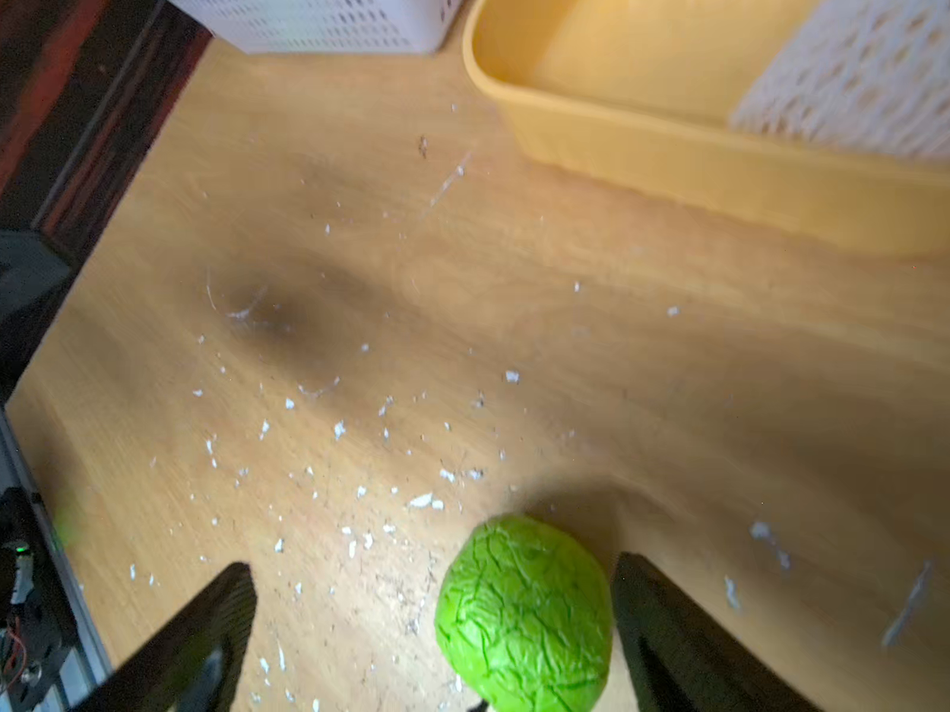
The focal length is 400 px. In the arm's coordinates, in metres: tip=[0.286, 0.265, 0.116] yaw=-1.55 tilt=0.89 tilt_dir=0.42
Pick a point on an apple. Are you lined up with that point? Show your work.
Apple: pixel (525, 615)
Going straight down, the gripper lands at: (500, 551)
Offset right in the picture ≈ 0.009 m
Offset up in the picture ≈ -0.017 m
Picture right, in the arm's axes = (cos(yaw), sin(yaw)) = (cos(-1.55), sin(-1.55)) = (0.021, -1.000)
Picture up, in the arm's axes = (-sin(yaw), cos(yaw)) = (1.000, 0.021)
Move = offset right × picture right + offset up × picture up = 0.009 × (0.021, -1.000) + (-0.017) × (1.000, 0.021) = (-0.017, -0.009) m
Goal = tip + move = (0.286, 0.265) + (-0.017, -0.009) = (0.269, 0.256) m
Distance to move = √((-0.017)² + (-0.009)²) = 0.019 m
Lined up (within 0.02 m)? 0.019 < 0.02, so yes
